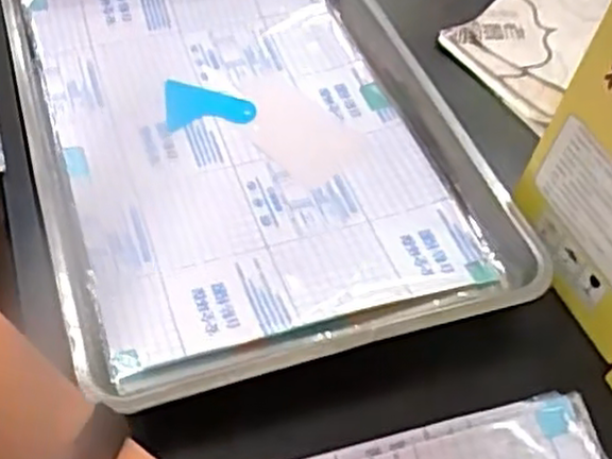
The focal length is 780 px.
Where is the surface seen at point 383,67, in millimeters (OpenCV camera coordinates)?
(75, -166, 807)

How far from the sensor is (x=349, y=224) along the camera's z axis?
72.2cm

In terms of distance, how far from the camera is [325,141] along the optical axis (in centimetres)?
78.3

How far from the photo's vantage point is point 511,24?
85.2 cm

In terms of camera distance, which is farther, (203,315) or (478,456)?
(203,315)

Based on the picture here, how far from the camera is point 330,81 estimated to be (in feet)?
2.657

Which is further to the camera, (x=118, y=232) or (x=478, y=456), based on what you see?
(x=118, y=232)

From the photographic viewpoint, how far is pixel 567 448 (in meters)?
0.595

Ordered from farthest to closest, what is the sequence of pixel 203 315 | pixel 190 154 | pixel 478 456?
pixel 190 154 > pixel 203 315 > pixel 478 456

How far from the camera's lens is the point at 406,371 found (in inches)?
26.72

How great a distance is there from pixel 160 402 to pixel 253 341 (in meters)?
0.098

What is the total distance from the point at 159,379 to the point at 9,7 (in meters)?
0.446

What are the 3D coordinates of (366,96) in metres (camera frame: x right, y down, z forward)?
(0.058, -0.136, 0.804)

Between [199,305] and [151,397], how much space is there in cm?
11.3

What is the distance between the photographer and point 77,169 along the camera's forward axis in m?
0.729

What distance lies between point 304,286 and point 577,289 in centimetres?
21.8

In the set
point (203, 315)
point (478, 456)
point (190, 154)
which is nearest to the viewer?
point (478, 456)

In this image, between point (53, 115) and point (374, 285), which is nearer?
point (374, 285)

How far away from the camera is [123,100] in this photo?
0.775 m

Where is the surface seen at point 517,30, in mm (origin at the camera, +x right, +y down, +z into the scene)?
(217, -210, 848)

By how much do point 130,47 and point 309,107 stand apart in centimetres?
20.7

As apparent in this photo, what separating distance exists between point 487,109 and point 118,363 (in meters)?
0.472

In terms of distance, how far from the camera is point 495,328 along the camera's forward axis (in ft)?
2.274
